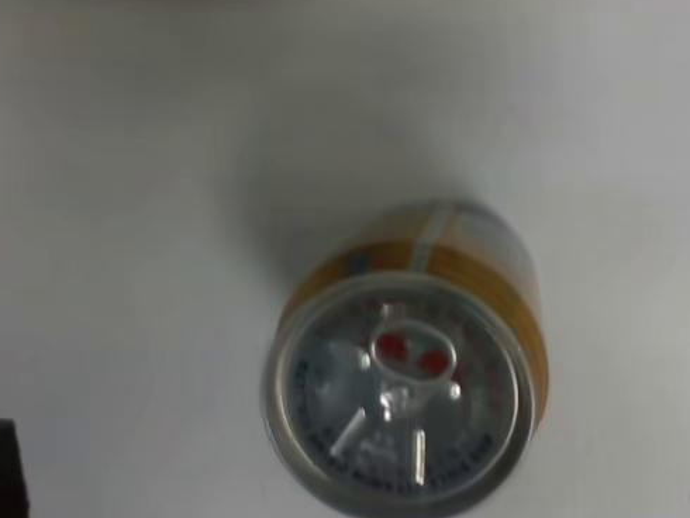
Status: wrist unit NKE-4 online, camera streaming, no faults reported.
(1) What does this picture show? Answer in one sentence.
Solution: An unopened drink can with a golden-orange side is seen from above on a plain pale surface.
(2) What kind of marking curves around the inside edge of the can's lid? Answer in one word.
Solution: Lettering
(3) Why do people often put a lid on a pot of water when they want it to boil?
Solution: The lid keeps heat in, so the water boils sooner.
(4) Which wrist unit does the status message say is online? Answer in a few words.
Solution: Wrist unit NKE-4
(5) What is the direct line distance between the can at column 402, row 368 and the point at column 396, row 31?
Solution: 11.4 cm.
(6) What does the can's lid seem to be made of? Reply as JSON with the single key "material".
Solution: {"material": "metal"}
